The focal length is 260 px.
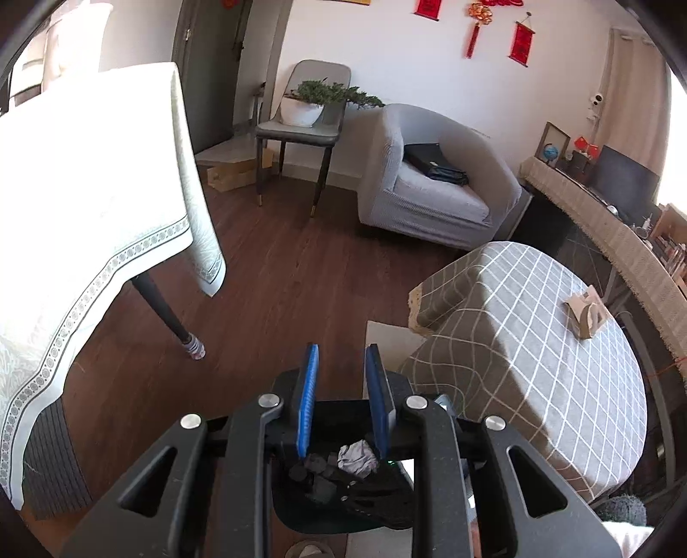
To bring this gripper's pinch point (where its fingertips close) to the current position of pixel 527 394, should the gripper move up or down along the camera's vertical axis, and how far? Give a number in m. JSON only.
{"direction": "down", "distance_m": 0.071}

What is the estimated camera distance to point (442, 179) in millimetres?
1133

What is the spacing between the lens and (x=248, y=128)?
7.879 feet

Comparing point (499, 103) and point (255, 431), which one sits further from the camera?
point (499, 103)

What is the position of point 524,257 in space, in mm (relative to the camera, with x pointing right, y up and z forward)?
(338, 50, 403)

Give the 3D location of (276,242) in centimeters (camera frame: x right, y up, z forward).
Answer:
(-28.5, 18.2, 111.9)

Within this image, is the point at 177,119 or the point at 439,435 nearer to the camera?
the point at 439,435

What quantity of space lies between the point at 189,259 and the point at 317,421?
387mm

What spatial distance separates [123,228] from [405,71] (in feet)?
5.227

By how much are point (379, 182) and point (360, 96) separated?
576 mm

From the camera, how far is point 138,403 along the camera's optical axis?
20.12 inches

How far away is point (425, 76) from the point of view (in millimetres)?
1125

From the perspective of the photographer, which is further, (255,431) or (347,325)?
(347,325)

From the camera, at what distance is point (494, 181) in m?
1.038

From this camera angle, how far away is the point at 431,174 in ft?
3.666

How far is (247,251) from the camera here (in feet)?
3.415

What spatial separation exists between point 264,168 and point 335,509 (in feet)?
5.527

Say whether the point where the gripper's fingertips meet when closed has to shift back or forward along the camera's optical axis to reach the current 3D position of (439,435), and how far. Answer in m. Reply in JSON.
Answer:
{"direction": "back", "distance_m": 0.072}

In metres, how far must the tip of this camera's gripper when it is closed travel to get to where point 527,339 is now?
0.249

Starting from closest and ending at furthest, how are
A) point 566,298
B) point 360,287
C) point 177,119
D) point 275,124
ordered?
point 177,119 → point 566,298 → point 360,287 → point 275,124

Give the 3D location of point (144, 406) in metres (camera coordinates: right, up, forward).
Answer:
(-0.540, -0.334, 0.512)

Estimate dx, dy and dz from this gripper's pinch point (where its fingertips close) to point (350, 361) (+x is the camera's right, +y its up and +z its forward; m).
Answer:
(0.027, -0.198, 0.647)

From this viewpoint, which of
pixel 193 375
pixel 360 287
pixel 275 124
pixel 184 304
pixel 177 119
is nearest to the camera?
pixel 177 119

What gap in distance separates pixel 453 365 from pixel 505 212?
104.6 centimetres

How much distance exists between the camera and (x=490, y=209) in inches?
41.84

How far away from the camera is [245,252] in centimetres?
103.2

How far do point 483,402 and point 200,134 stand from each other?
99.03 inches
